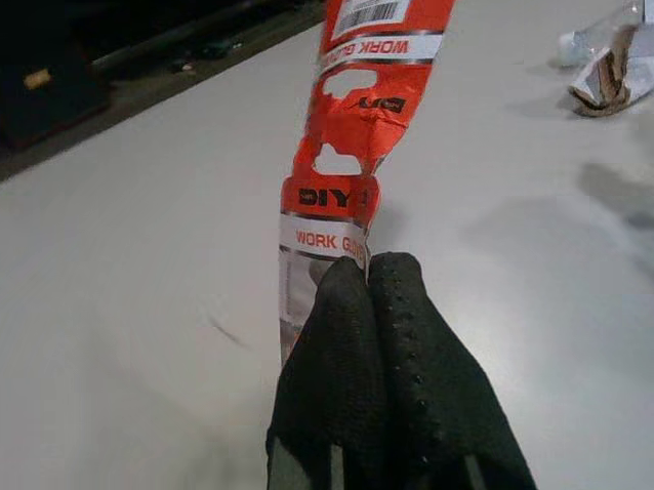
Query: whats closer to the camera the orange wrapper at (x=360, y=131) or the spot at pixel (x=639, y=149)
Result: The orange wrapper at (x=360, y=131).
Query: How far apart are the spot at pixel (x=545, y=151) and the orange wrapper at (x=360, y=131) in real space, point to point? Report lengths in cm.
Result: 23.6 centimetres.
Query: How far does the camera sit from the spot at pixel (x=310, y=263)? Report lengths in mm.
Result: 117 millimetres.
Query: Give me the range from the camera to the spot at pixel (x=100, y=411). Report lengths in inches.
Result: 7.9 inches.
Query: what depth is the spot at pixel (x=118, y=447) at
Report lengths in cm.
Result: 18.3 centimetres.
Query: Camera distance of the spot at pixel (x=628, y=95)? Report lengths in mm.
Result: 292 millimetres.
